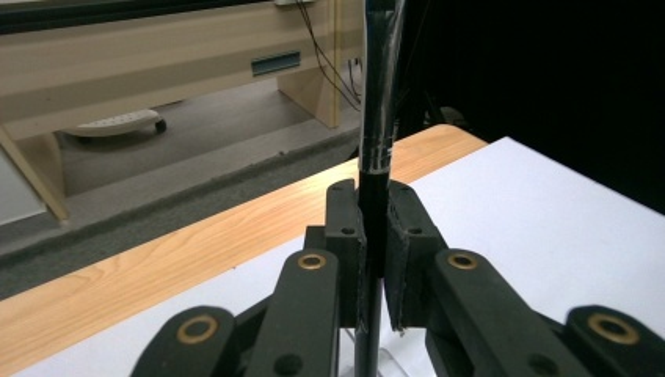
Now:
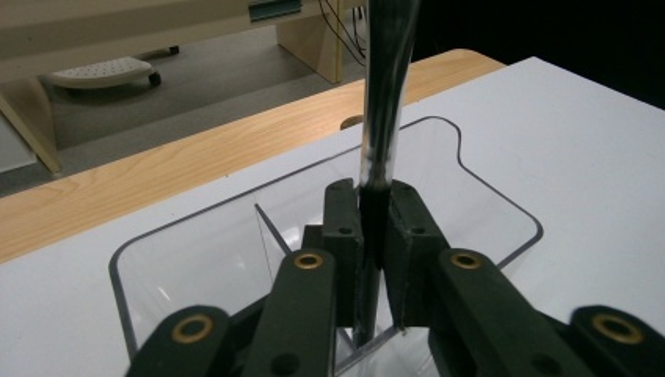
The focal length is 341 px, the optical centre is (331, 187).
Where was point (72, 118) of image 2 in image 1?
[81, 165]
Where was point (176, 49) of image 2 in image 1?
[181, 101]
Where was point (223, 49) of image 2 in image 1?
[226, 95]
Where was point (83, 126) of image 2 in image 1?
[91, 173]
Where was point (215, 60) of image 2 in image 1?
[219, 106]
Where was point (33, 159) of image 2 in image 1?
[43, 208]
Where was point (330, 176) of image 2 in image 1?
hidden
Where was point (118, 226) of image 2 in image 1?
[141, 320]
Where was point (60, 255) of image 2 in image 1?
[92, 350]
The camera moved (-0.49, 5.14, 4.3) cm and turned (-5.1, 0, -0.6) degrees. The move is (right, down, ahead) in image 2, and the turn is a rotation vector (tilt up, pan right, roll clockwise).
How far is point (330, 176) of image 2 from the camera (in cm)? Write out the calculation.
In image 1: hidden, so can't triangulate
Depth by eye: about 12.2 cm
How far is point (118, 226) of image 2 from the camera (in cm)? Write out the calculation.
In image 1: (141, 320)
Lens distortion: small
Corrected for the turn = (141, 320) rotated by (5.1, 0, 0.6) degrees = (145, 284)
Disparity in y = 284 - 226 = 58 px
Pixels from centre = 284 - 187 = 97 px
Depth = (focal length * move down - pixels from centre * move ahead) / disparity = (341 * 5.14 - 97 * 4.3) / 58 = (1752.74 - 417.1) / 58 = 1335.64 / 58 = 23.0 cm
